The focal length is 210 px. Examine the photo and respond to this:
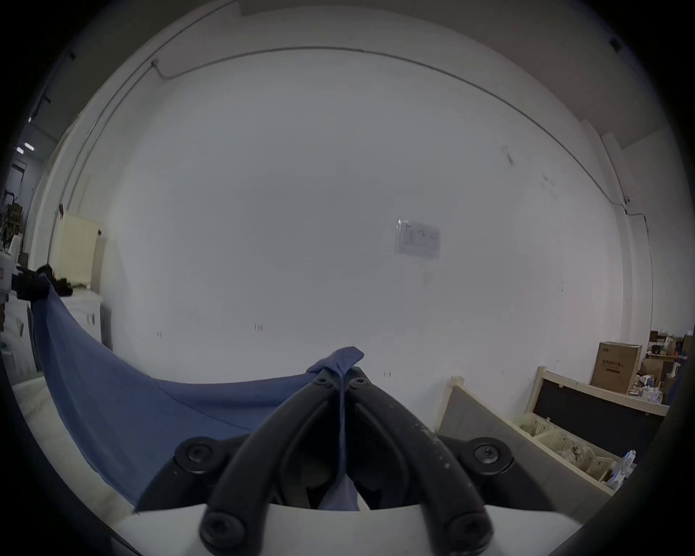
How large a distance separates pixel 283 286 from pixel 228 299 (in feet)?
0.912

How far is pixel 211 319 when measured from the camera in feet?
2.726

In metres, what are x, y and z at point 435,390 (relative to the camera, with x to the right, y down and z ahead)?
(0.444, 0.567, 0.879)

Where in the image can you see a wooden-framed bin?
(564, 429)

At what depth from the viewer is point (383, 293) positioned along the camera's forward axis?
2.940ft

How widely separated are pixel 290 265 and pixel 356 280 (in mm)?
295

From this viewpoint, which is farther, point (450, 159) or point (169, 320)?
point (450, 159)

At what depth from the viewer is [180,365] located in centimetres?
79.6

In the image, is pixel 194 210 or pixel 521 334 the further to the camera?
pixel 521 334

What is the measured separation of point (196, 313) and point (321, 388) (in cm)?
105.4

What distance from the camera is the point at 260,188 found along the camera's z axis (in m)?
0.883

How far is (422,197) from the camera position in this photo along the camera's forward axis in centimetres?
93.8

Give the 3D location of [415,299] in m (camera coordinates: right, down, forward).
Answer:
(0.309, 0.094, 0.905)

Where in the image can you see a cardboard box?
(617,365)

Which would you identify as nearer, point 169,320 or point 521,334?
point 169,320

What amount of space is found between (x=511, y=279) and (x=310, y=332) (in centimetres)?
114.5

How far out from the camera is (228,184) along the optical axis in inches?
34.35

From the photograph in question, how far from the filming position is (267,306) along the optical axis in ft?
2.809

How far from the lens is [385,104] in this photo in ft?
3.158
